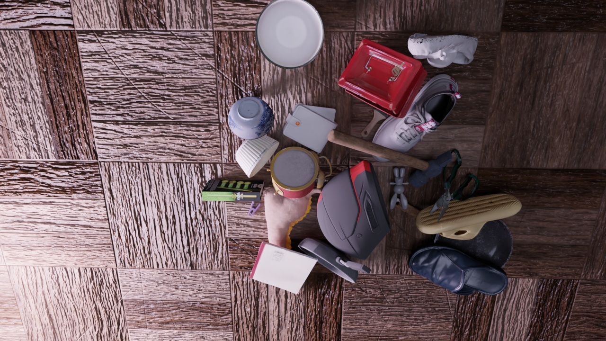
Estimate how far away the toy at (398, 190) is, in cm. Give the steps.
Edges: (403, 167), (403, 209)
True size across the view ≈ 11.0 cm
Apparent size = 209 - 167 = 42 px
Focal length ≈ 430 px
Distance from the camera = focal length * true size / apparent size = 430 * 11.0 / 42 = 112.6 cm
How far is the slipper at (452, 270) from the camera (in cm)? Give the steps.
Edges: (414, 252), (501, 292)
True size across the view ≈ 25.2 cm
Apparent size = sqrt((501 - 414)^2 + (292 - 252)^2) = 96 px
Distance from the camera = focal length * true size / apparent size = 430 * 25.2 / 96 = 112.9 cm
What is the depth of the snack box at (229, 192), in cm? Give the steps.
Edges: (202, 190), (262, 191)
True size across the view ≈ 15.7 cm
Apparent size = sqrt((262 - 202)^2 + (191 - 190)^2) = 60 px
Distance from the camera = focal length * true size / apparent size = 430 * 15.7 / 60 = 112.5 cm
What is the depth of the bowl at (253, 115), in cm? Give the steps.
Edges: (227, 117), (274, 117)
True size across the view ≈ 11.1 cm
Apparent size = 274 - 227 = 47 px
Distance from the camera = focal length * true size / apparent size = 430 * 11.1 / 47 = 101.6 cm
